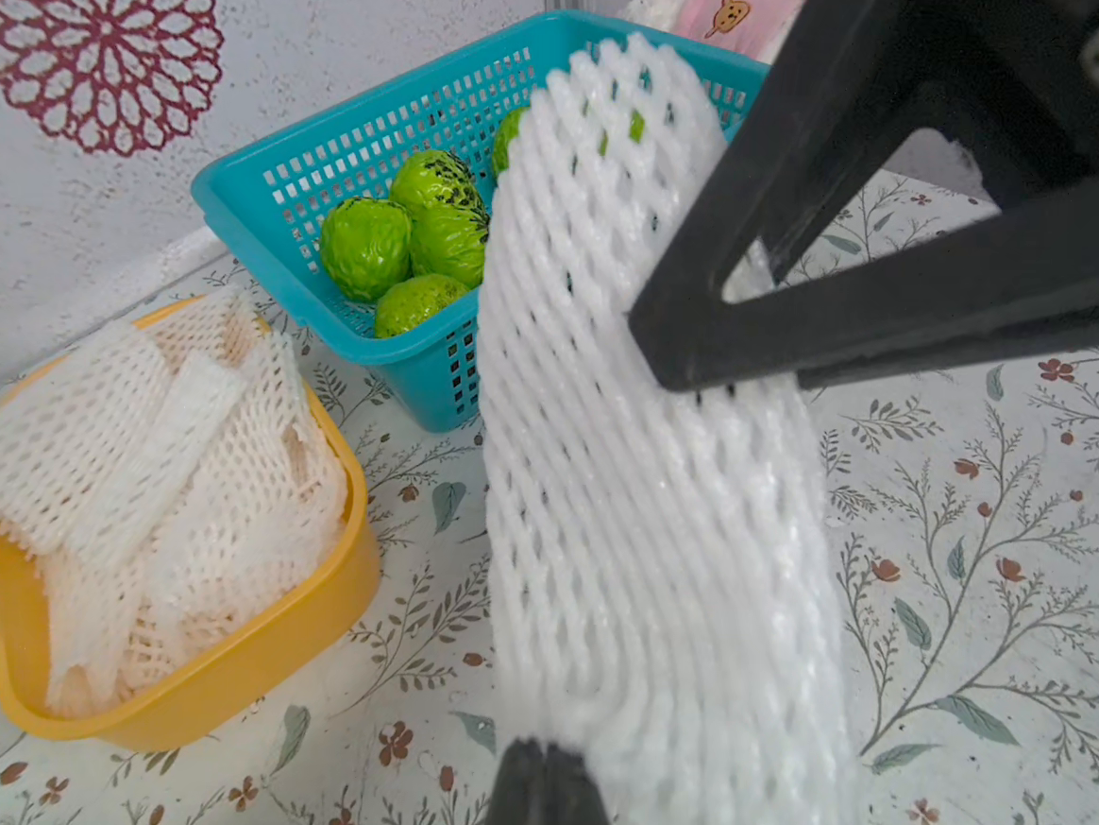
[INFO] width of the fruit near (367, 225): 2.4 inches
